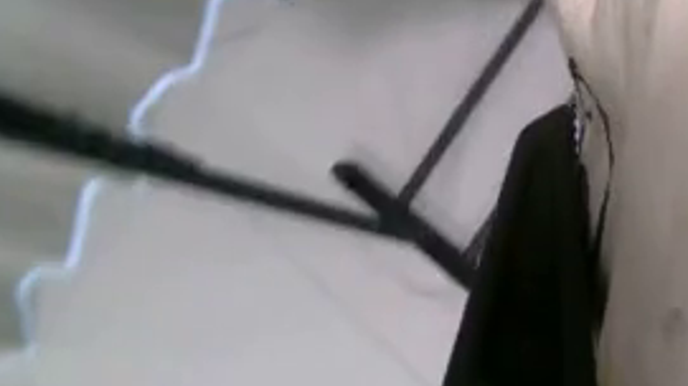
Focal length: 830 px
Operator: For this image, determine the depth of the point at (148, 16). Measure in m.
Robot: approx. 1.5 m
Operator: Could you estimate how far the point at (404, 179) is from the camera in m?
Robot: approx. 1.2 m
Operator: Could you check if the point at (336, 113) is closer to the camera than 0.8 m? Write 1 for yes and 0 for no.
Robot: 0
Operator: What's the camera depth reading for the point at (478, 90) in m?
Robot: approx. 1.2 m
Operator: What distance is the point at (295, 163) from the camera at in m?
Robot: approx. 1.4 m
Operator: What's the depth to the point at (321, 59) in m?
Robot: approx. 1.4 m
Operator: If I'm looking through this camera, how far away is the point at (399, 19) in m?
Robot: approx. 1.3 m
